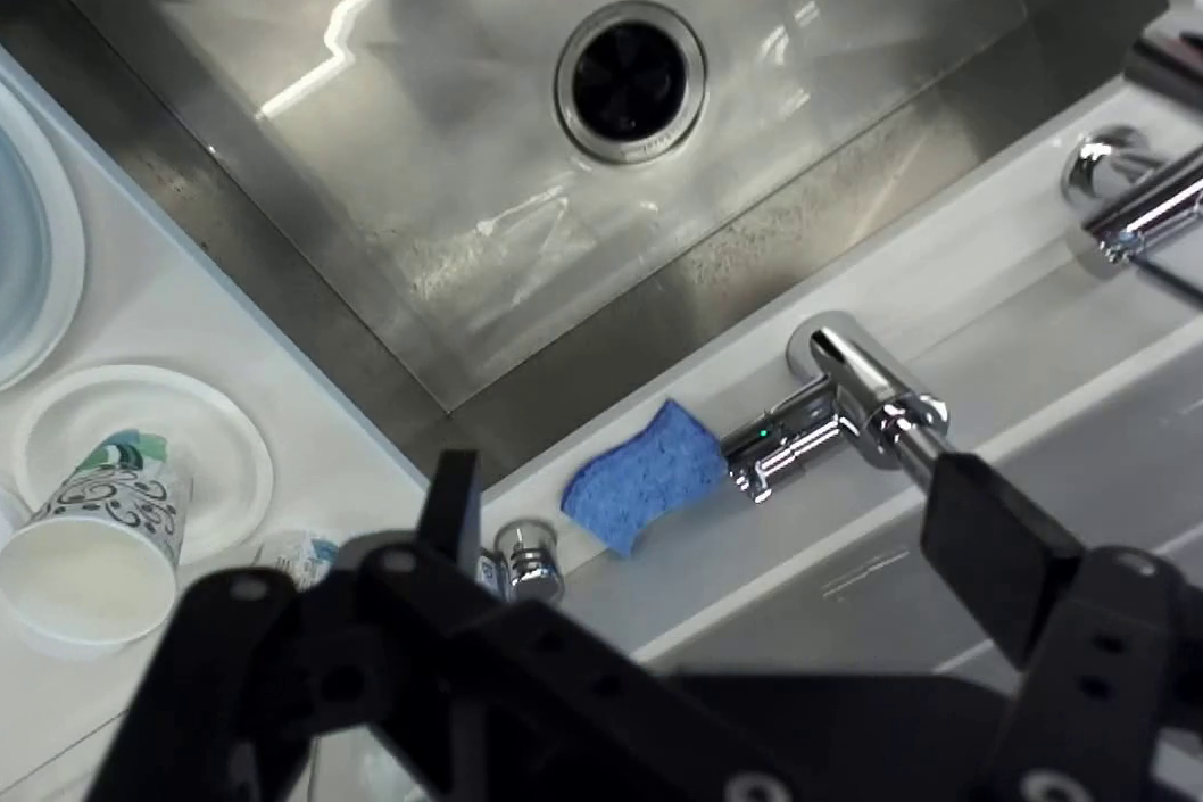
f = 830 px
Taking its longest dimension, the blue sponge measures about 10.8 cm.
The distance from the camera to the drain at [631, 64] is 62.5 cm.
